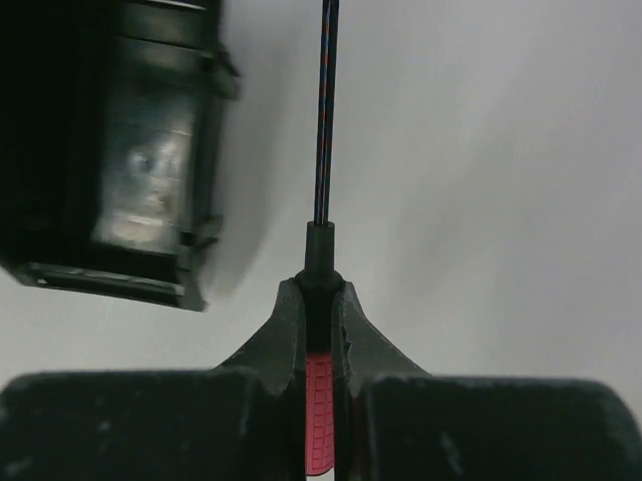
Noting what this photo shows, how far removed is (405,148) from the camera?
30.4cm

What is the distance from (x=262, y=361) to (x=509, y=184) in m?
0.28

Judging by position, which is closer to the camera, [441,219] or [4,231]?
[4,231]

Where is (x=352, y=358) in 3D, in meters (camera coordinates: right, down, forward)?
(0.006, 0.022, 0.082)

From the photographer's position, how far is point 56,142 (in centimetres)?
27.9

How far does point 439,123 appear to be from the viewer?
0.30 metres

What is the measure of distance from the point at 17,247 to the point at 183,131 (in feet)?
0.41

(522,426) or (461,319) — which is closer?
(522,426)

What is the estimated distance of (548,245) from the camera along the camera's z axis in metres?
0.32

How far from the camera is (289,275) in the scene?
1.036 feet

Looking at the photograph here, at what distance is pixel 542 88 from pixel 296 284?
0.852ft

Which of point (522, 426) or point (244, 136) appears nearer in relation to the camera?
point (522, 426)

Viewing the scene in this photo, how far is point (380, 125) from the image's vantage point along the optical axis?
0.987ft

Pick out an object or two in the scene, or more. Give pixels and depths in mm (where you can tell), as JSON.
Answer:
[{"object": "thin black shaft", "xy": [327, 109]}, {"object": "black open-topped bin", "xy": [95, 151], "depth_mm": 301}, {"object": "red handle", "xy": [319, 410]}]

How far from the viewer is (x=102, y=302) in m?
0.32

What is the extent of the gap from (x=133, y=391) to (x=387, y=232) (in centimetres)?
28.5

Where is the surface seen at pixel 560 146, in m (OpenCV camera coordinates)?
(0.171, -0.067, 0.305)

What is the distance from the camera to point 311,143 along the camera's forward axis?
0.991 feet
